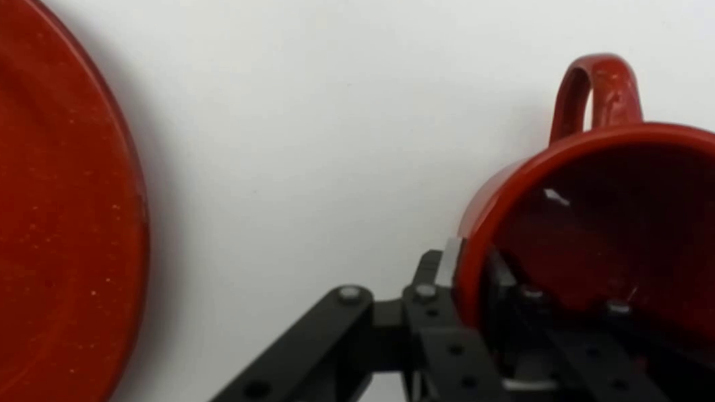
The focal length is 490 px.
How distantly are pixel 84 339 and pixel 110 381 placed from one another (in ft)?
0.072

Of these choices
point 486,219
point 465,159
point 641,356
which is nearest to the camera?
point 641,356

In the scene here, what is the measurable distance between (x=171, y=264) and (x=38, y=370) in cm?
7.7

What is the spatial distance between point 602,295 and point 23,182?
26.0 centimetres

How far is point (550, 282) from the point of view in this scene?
20.1cm

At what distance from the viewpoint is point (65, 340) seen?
22.3 centimetres

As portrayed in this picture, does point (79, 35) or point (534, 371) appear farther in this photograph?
point (79, 35)

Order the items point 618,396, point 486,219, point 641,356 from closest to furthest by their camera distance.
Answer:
point 618,396
point 641,356
point 486,219

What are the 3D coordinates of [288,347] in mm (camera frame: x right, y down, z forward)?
(-15, 31, 105)

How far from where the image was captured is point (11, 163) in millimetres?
232

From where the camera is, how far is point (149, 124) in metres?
0.226

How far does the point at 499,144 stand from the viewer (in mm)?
208

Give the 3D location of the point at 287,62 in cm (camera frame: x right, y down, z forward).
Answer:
(-3.0, -6.0, 21.7)

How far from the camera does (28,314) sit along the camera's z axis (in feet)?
0.765

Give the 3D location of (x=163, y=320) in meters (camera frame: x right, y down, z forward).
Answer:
(-0.090, 0.055, 0.229)

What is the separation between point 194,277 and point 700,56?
0.764 ft

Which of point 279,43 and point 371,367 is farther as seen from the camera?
point 279,43

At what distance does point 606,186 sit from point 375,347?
126mm

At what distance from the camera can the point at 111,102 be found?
210mm

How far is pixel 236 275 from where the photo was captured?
0.224m

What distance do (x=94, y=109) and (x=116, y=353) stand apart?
10.4cm

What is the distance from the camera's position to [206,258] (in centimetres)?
22.6

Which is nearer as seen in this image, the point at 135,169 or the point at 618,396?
the point at 618,396
